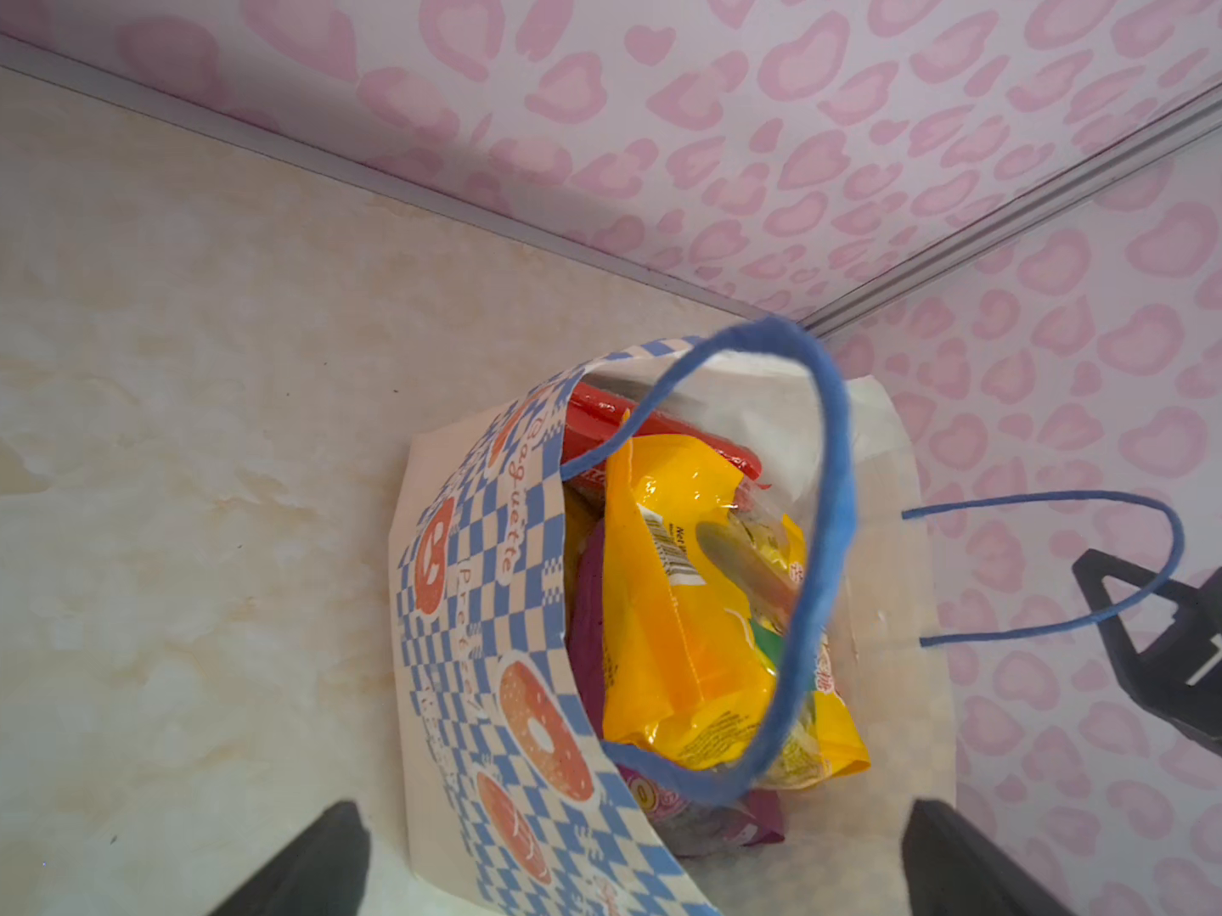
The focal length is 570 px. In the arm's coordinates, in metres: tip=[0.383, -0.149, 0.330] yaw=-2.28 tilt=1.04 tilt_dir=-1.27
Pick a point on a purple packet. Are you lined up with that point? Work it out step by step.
Purple packet: at (587, 606)
Going straight down, the gripper lands at: (238, 764)
Error right in the image ≈ 0.091 m
Error up in the image ≈ 0.066 m
Image right, in the arm's axes = (cos(yaw), sin(yaw)) = (cos(-2.28), sin(-2.28)) = (-0.651, -0.759)
Image up, in the arm's axes = (-sin(yaw), cos(yaw)) = (0.759, -0.651)
Move = error right × image right + error up × image up = 0.091 × (-0.651, -0.759) + 0.066 × (0.759, -0.651) = (-0.009, -0.112) m
Goal = tip + move = (0.383, -0.149) + (-0.009, -0.112) = (0.374, -0.261) m
Length of the move = √((-0.009)² + (-0.112)²) = 0.112 m
Lined up (within 0.02 m)? 0.112 ≥ 0.02, so no
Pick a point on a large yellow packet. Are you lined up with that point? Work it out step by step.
Large yellow packet: at (678, 615)
Going straight down, the gripper lands at: (238, 764)
Error right in the image ≈ 0.090 m
Error up in the image ≈ 0.055 m
Image right, in the arm's axes = (cos(yaw), sin(yaw)) = (cos(-2.28), sin(-2.28)) = (-0.651, -0.759)
Image up, in the arm's axes = (-sin(yaw), cos(yaw)) = (0.759, -0.651)
Move = error right × image right + error up × image up = 0.090 × (-0.651, -0.759) + 0.055 × (0.759, -0.651) = (-0.017, -0.104) m
Goal = tip + move = (0.383, -0.149) + (-0.017, -0.104) = (0.366, -0.253) m
Length of the move = √((-0.017)² + (-0.104)²) = 0.105 m
Lined up (within 0.02 m)? 0.105 ≥ 0.02, so no
